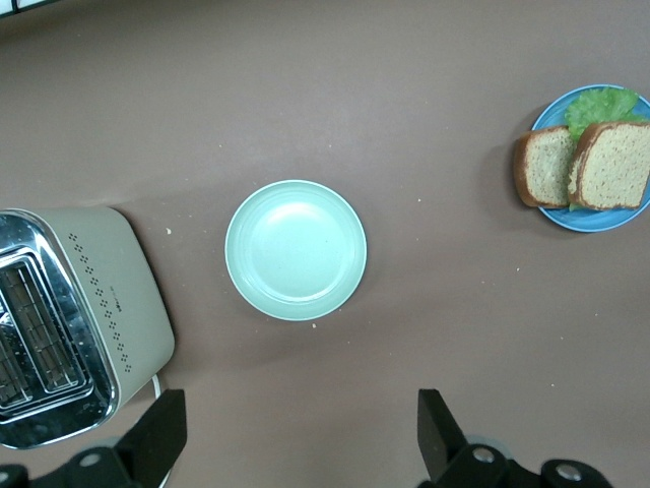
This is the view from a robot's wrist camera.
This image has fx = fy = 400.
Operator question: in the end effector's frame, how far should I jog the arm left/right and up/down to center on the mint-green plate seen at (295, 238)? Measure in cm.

left: 3.8, up: 4.1

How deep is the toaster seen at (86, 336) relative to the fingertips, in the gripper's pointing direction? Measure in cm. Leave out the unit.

23.5

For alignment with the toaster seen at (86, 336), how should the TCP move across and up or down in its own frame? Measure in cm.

left: 23.9, down: 4.9

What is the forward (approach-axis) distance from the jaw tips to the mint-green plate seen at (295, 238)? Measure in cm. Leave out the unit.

40.4

